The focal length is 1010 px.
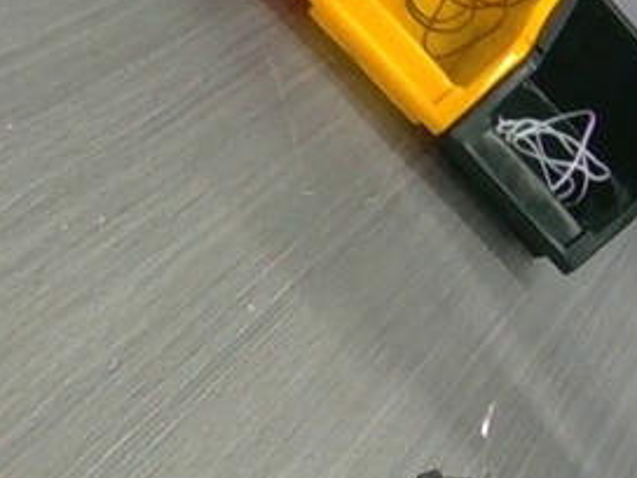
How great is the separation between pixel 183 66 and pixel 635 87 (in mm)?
340

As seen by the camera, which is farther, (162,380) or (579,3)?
(579,3)

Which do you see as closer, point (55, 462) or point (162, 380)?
point (55, 462)

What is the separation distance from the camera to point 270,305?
1.779 ft

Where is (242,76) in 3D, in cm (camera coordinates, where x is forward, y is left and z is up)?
(61.3, 4.7, 9.5)

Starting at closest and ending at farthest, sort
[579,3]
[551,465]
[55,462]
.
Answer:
[55,462], [551,465], [579,3]

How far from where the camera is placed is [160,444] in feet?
1.506

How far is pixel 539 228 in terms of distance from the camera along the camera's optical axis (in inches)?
26.35

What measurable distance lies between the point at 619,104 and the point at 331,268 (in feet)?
0.944

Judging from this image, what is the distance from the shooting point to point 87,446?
0.435 meters

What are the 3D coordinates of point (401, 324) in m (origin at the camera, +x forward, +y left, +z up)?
(0.599, -0.046, -0.050)

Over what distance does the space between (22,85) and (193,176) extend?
0.103 m

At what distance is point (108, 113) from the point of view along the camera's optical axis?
0.536 meters

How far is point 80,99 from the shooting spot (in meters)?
0.529

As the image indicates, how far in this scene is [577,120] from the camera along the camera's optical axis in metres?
0.763

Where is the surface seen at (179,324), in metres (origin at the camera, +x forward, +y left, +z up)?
(0.499, 0.070, -0.042)

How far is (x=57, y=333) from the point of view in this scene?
17.83 inches

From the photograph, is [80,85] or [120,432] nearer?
[120,432]

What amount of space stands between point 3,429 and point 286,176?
0.806 ft

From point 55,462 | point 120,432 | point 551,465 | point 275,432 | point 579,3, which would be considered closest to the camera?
point 55,462

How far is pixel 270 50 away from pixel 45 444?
309 mm

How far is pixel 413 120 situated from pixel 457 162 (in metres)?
0.039

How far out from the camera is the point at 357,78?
680 millimetres
